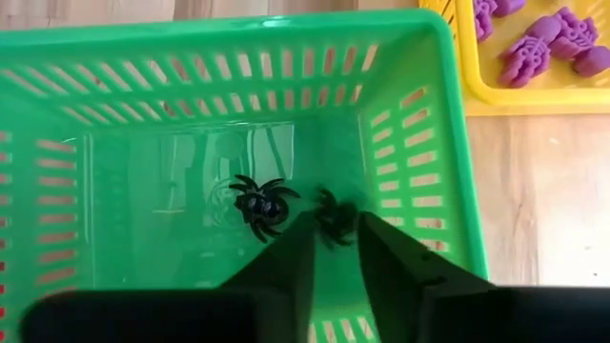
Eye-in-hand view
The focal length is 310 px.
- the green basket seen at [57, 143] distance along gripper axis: 0.022 m
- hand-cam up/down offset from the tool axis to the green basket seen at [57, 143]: 0.023 m up
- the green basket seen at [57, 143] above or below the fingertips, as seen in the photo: above
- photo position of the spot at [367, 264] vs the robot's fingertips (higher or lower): lower
